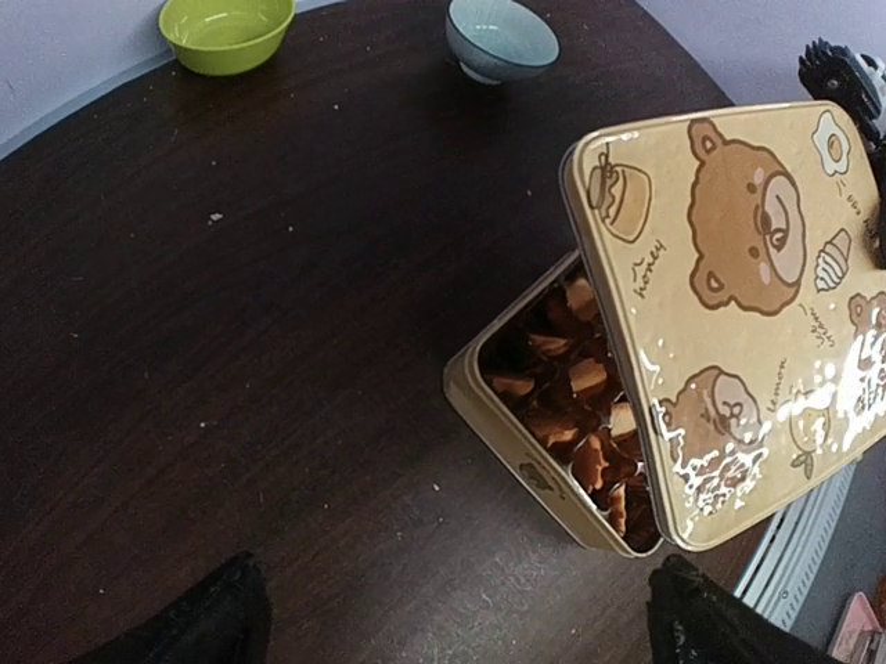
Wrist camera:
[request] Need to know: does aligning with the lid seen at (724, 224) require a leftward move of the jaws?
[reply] No.
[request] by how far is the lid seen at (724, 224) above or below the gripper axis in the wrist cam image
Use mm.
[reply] 64 mm up in the wrist view.
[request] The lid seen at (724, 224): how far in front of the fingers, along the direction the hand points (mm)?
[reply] Something like 109 mm.
